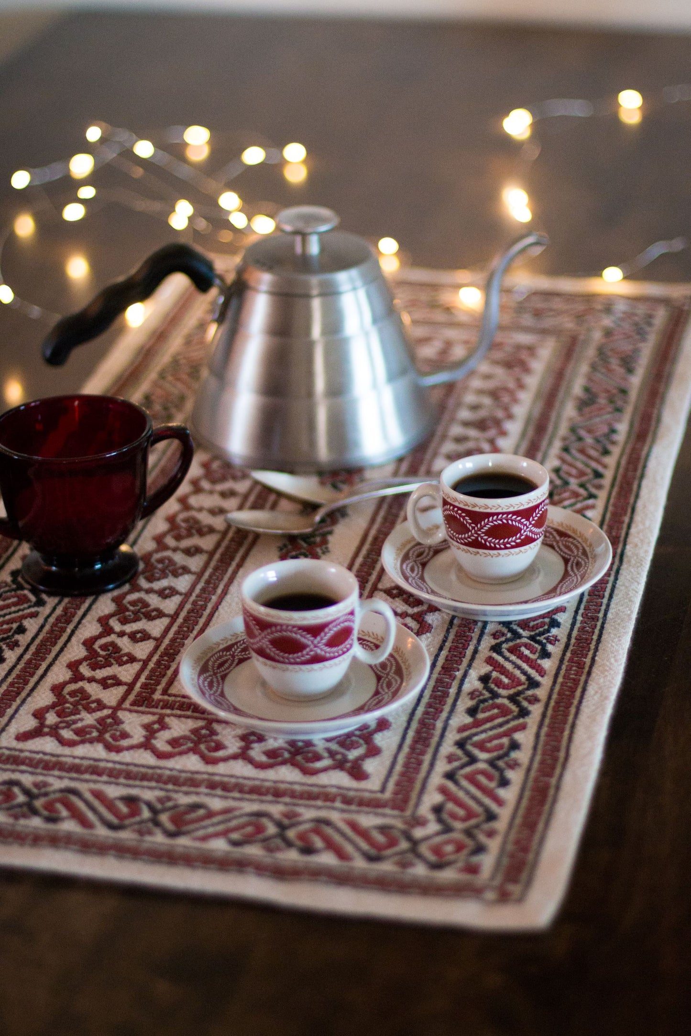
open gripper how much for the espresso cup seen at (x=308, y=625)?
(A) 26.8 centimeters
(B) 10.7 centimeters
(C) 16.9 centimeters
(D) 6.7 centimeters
(D)
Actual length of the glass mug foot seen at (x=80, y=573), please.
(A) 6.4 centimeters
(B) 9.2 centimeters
(A)
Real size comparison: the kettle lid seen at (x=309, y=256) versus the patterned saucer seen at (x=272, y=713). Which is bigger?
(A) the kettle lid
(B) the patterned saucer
(B)
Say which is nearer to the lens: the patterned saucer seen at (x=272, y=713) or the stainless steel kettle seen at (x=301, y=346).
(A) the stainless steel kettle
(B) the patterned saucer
(B)
